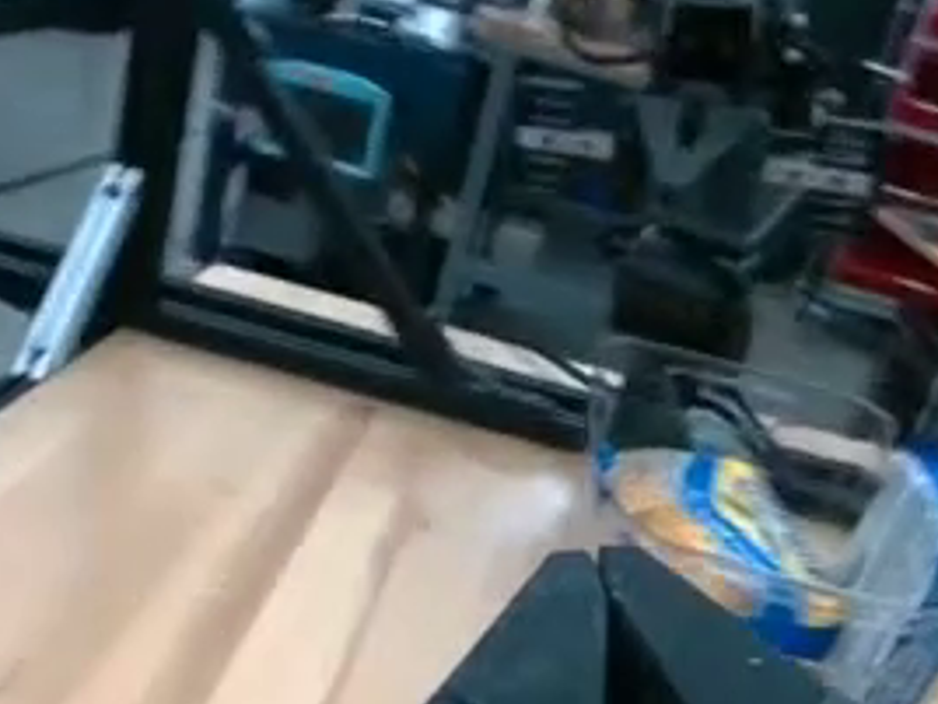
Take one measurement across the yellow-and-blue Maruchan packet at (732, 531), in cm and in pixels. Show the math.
True size ≈ 13.2 cm
Edge pixels: (625, 450), (846, 617)
Size in pixels = √((846 - 625)² + (617 - 450)²) = 277 px
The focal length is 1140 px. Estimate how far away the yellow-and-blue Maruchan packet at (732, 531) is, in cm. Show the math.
Depth = focal length · true size / size in pixels = 1140 · 13.2 / 277 = 54.3 cm
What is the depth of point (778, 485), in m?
0.71
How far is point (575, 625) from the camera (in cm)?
8.6
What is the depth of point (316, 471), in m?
0.64
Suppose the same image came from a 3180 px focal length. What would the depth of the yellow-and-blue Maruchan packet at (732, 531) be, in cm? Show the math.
Depth = focal length · true size / size in pixels = 3180 · 13.2 / 277 = 151.5 cm
